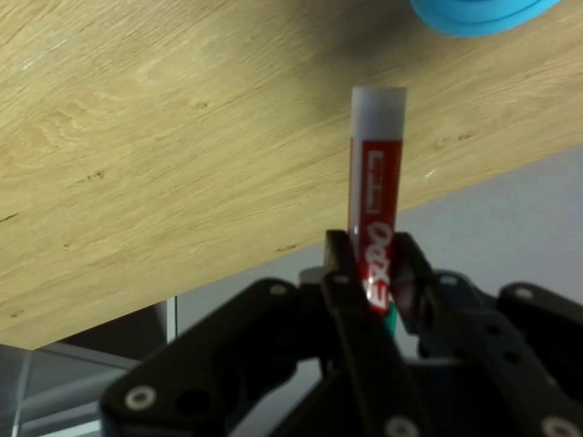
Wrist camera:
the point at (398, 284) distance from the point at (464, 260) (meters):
0.484
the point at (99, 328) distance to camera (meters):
0.864
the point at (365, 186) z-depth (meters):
0.152
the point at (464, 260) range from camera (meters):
0.597
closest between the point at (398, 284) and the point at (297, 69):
point at (398, 284)
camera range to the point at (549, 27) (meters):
0.333
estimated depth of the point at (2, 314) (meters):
0.592
